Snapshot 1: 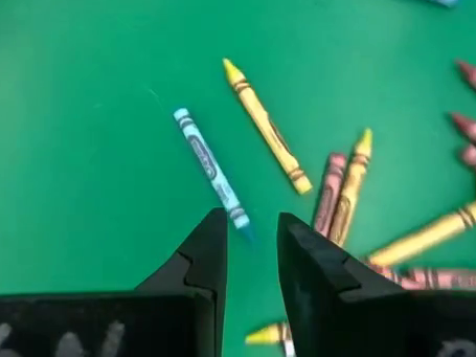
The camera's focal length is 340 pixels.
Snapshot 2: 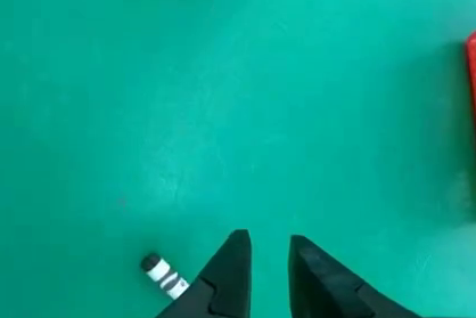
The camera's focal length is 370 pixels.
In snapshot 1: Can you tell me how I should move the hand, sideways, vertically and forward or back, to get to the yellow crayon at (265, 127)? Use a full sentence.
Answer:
The three-part move needed to put the fingertips on the yellow crayon at (265, 127) is 16 millimetres right, 8 millimetres up and 103 millimetres forward.
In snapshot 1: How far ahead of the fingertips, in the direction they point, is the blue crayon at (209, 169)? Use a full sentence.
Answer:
Depth-wise, along the approach, the blue crayon at (209, 169) lies in front of the fingers by 92 millimetres.
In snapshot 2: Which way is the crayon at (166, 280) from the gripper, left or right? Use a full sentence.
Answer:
To center on the crayon at (166, 280), the arm must translate left.
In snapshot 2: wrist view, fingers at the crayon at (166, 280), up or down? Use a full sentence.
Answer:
To point straight at the crayon at (166, 280), the robot's hand shifts in its camera picture down.
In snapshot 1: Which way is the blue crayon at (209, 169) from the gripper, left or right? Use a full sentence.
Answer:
The blue crayon at (209, 169) is positioned to the gripper's left.
